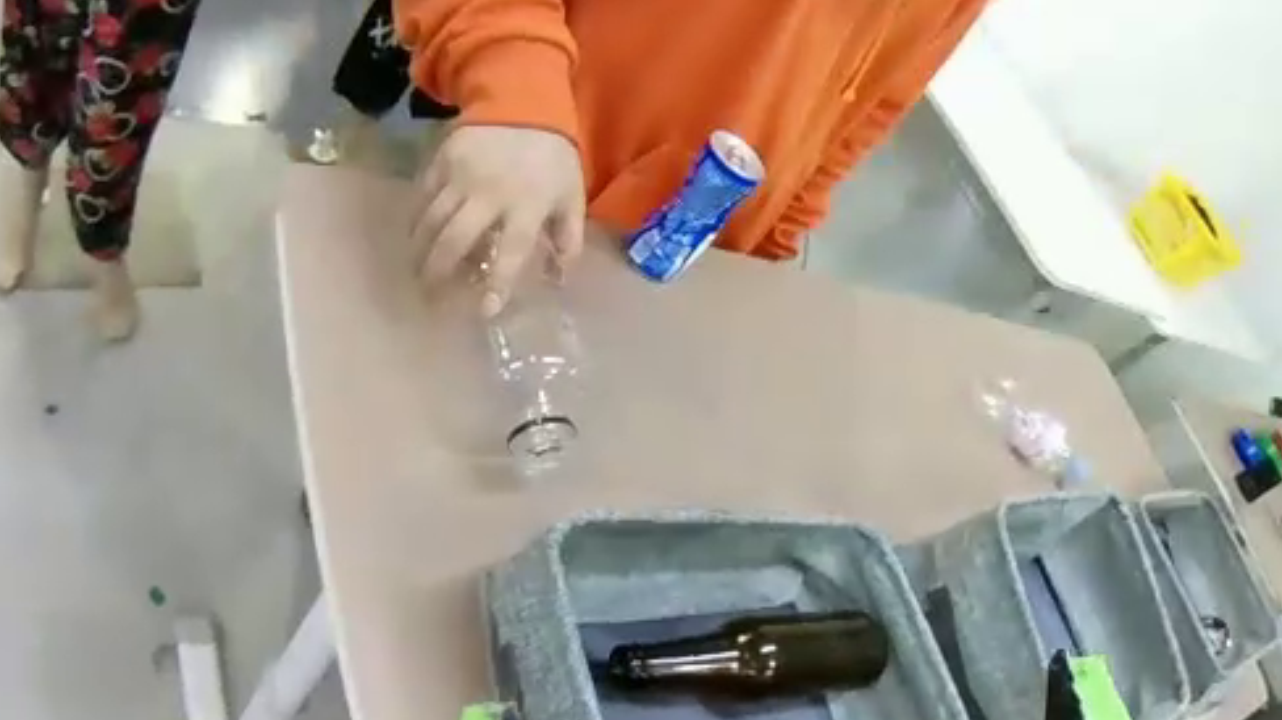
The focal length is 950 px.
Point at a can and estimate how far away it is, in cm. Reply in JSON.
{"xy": [726, 174], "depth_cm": 69.1}
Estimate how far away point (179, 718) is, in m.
1.087
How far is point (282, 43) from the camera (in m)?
1.882
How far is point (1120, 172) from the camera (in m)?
2.642
